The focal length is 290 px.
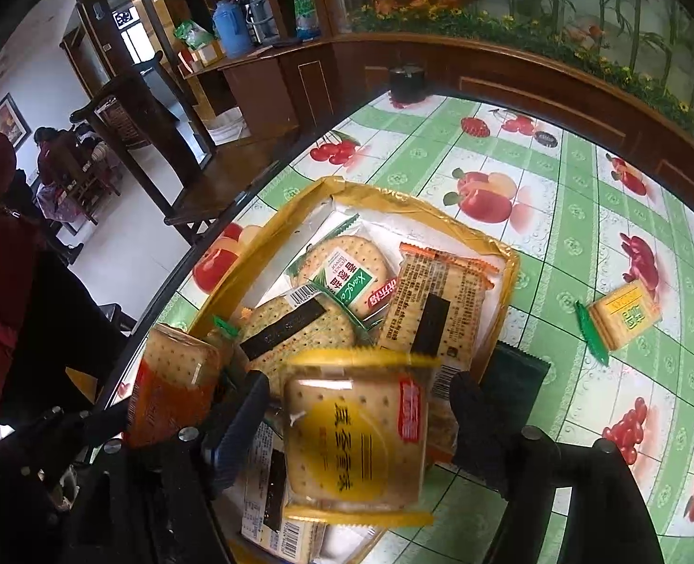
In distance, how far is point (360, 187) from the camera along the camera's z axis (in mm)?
234

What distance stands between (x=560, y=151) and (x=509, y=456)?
0.406 meters

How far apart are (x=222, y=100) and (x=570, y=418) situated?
2.099 meters

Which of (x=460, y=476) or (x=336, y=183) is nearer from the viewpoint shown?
(x=460, y=476)

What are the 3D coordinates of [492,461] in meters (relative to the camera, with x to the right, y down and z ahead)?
(0.041, 0.050, 0.063)

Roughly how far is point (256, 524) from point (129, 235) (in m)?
2.200

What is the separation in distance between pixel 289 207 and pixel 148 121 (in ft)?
2.697

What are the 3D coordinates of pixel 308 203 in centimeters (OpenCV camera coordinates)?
(-3.3, -6.8, 24.5)

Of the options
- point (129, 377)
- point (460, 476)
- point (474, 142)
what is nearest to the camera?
point (460, 476)

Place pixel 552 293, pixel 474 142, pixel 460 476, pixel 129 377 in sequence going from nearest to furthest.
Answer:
pixel 460 476 → pixel 552 293 → pixel 129 377 → pixel 474 142

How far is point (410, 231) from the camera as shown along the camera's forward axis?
0.781 ft

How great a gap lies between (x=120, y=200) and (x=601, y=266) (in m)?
3.095

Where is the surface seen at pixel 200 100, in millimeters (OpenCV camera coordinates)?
(-968, -1196, 1460)

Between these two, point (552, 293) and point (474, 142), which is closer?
point (552, 293)

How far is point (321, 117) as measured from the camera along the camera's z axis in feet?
4.062

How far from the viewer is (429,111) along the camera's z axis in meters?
0.371

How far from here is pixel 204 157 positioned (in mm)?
970

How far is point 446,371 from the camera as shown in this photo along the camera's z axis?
0.139 meters

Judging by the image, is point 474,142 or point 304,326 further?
point 474,142

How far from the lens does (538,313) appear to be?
0.192 m

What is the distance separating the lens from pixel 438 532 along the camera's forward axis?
129mm

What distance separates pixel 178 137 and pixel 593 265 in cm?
106.6

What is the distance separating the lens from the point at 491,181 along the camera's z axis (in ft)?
0.902
